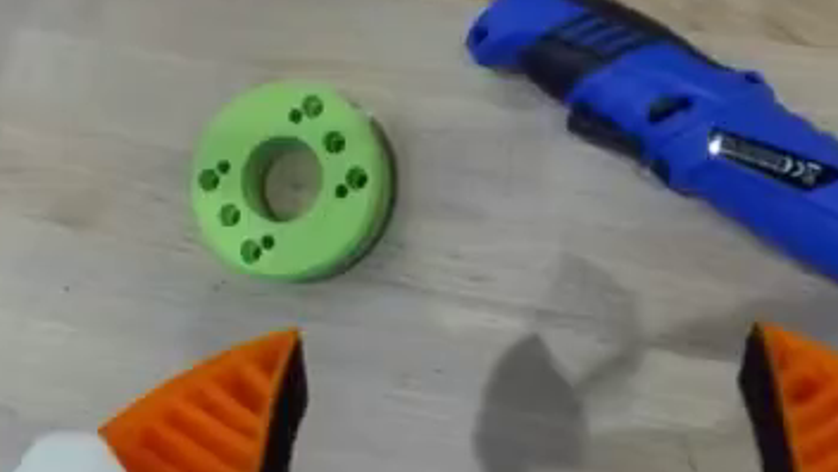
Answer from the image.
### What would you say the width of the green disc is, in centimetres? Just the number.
9.2

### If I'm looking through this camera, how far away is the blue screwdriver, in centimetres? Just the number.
33.5

